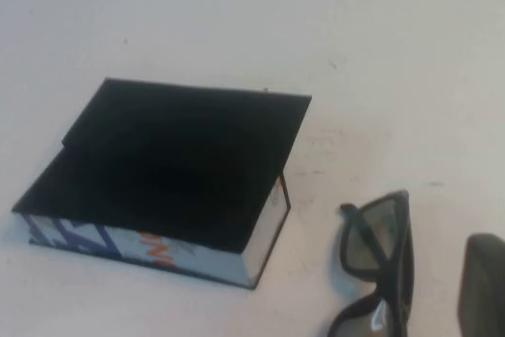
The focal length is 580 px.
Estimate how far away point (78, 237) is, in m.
0.36
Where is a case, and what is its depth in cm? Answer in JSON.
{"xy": [170, 174], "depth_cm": 36.4}
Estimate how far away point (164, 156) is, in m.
0.38
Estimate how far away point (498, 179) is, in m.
0.37
